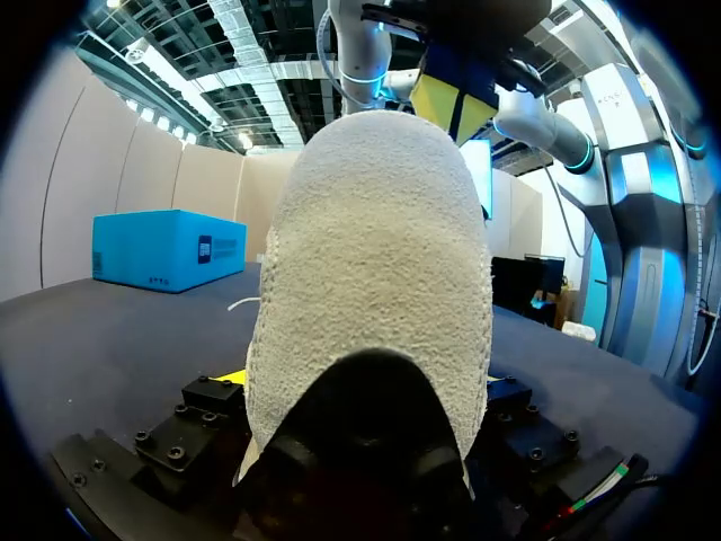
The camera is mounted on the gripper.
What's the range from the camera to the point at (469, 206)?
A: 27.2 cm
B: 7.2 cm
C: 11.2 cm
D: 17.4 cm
B
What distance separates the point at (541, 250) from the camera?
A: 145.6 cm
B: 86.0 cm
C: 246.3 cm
C
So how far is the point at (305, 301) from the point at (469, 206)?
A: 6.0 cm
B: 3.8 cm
A
